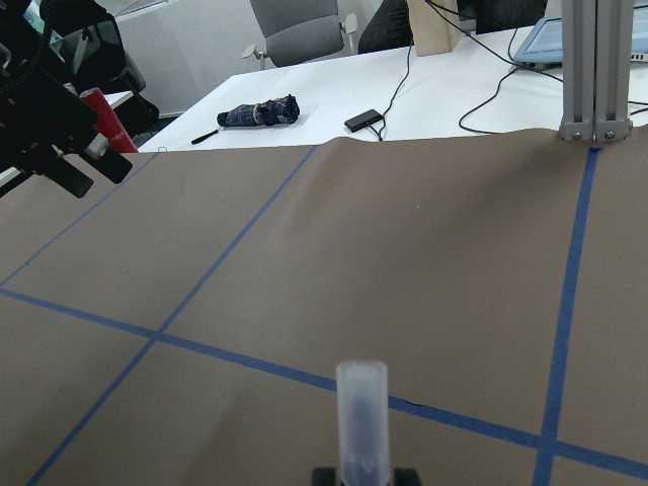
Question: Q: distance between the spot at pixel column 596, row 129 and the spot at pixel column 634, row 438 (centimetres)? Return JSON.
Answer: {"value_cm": 35.5}

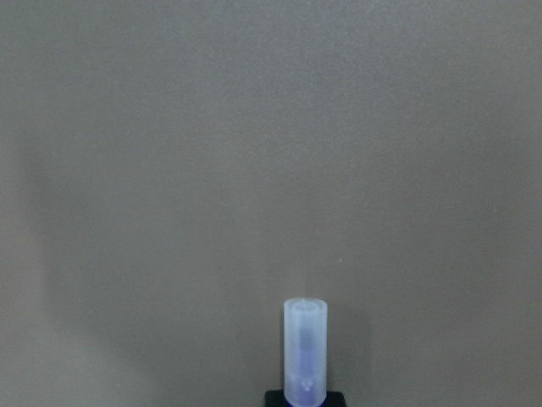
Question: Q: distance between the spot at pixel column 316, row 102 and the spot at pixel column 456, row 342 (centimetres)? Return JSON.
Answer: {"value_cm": 10.9}

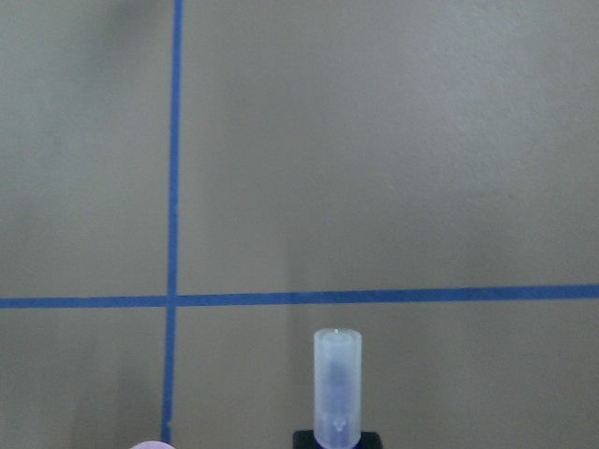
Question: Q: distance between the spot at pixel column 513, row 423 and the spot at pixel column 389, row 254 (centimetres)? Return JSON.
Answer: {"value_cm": 15.5}

